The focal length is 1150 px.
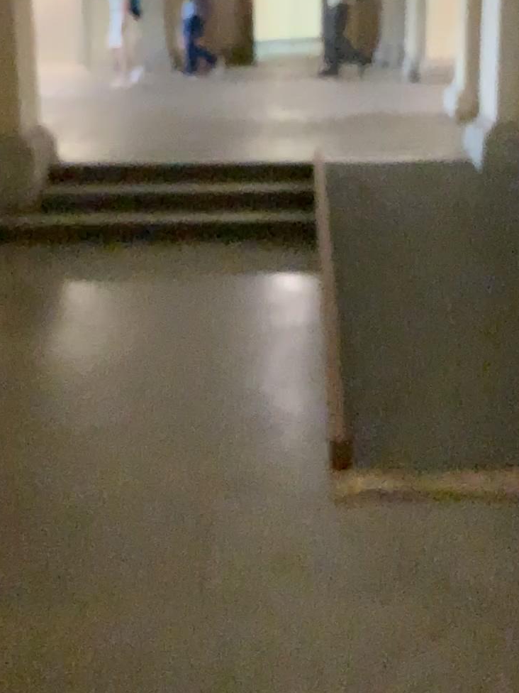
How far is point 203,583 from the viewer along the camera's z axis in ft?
10.1

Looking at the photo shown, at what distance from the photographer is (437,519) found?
3.42 metres

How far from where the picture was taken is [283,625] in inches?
113

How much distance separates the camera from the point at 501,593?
3.00 meters

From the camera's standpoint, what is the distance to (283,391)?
4462 mm

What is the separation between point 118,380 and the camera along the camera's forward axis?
15.1ft

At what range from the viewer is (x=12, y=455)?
12.8 ft

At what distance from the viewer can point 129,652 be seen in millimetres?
2766

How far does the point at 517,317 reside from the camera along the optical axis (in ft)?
16.1

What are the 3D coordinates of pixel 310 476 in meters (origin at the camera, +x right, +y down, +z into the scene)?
(0.16, 0.41, 3.73)
